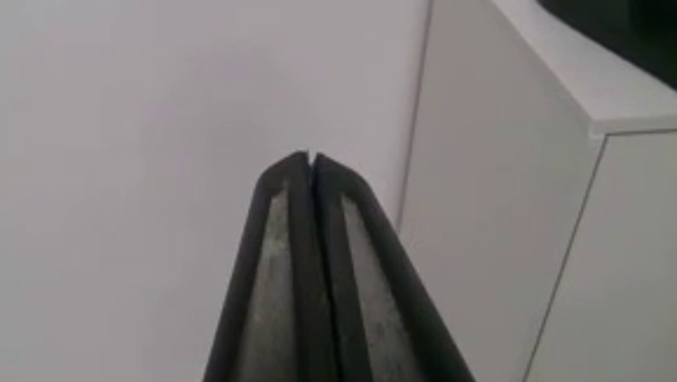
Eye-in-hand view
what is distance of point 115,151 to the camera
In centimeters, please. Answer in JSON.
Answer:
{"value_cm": 56.5}
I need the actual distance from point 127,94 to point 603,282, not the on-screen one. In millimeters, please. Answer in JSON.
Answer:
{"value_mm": 338}
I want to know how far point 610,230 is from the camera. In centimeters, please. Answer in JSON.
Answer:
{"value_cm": 38.5}
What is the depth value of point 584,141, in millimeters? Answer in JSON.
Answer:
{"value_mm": 353}
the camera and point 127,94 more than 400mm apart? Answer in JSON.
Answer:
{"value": true}
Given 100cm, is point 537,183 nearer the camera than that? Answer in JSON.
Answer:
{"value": true}
